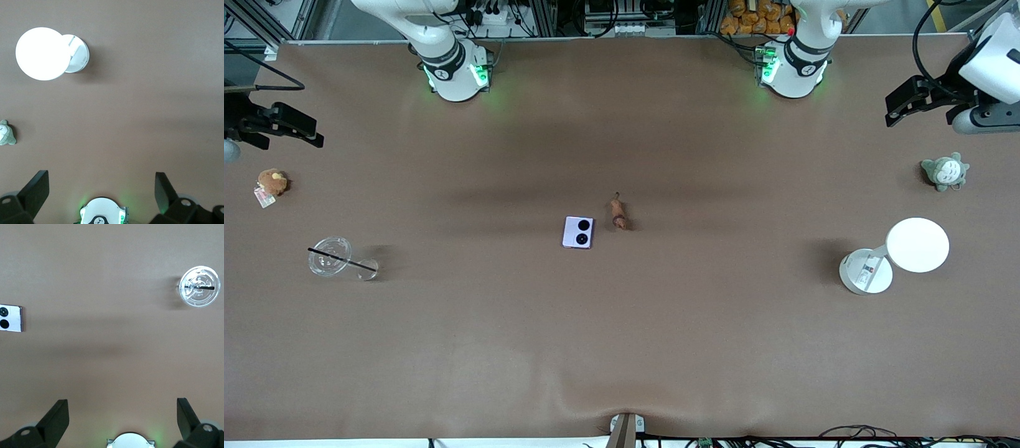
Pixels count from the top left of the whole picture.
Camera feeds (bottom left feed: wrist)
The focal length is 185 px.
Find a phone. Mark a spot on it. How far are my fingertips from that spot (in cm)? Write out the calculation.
Where the fingertips would meet: pixel (122, 401), depth ~ 16.4 cm
Phone: pixel (10, 318), depth ~ 59.5 cm
Forward = object depth - fingertip depth = 59.5 - 16.4 = 43.1 cm
Right of the fingertips ~ -39.6 cm
Down from the fingertips ~ -11.3 cm
Total distance = sqrt(forward**2 + right**2 + down**2) = sqrt(43.1**2 + (-39.6)**2 + (-11.3)**2) = 59.6 cm
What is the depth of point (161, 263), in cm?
55.8
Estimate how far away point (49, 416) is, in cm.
12.0
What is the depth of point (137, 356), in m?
0.63
